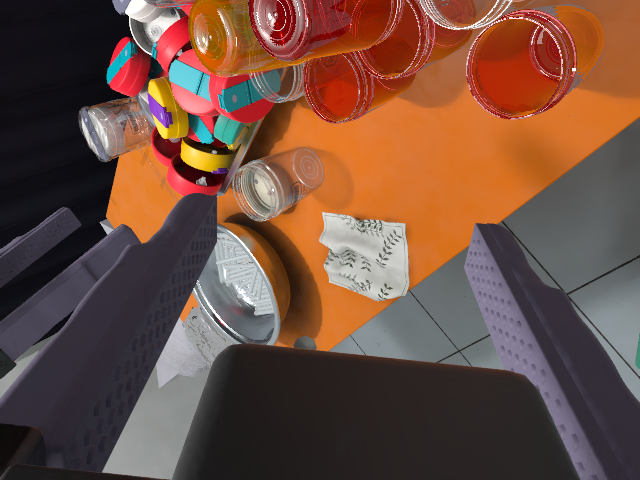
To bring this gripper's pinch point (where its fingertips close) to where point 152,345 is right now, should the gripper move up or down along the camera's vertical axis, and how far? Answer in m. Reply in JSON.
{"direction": "down", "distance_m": 0.025}

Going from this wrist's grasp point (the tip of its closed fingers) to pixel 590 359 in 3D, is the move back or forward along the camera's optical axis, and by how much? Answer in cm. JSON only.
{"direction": "back", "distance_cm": 6.3}

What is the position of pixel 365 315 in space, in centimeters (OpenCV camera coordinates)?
(6.9, 11.5, 79.6)

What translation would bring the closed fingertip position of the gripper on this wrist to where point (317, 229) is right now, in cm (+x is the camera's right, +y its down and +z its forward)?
(-1.1, -1.3, 61.9)

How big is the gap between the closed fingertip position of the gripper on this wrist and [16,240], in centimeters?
30.5

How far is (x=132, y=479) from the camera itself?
0.061 meters

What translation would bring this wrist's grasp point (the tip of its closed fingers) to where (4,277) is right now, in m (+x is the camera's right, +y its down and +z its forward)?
(-0.229, 0.029, 0.198)

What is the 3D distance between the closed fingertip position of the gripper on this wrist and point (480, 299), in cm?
4.7

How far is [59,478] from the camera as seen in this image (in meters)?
0.060

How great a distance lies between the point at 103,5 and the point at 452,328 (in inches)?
51.12

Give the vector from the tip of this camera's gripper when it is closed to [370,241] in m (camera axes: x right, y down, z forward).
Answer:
(0.062, 0.005, 0.548)

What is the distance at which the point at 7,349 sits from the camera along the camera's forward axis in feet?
0.938

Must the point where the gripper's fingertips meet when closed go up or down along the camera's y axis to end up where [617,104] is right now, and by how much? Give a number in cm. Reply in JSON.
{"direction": "up", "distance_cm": 11.5}

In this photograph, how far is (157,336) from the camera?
115 millimetres

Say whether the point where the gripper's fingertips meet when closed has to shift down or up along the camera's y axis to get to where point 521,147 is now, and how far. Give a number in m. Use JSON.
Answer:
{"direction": "up", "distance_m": 0.090}

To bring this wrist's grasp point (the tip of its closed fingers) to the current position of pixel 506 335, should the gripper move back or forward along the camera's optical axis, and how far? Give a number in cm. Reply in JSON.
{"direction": "back", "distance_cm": 4.2}

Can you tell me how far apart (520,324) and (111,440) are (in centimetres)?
8.9

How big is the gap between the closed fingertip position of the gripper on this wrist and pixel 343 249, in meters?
0.580

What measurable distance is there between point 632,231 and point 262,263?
876 mm

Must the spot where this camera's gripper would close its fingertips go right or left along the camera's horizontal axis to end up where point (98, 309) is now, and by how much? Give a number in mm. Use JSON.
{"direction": "left", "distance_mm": 52}
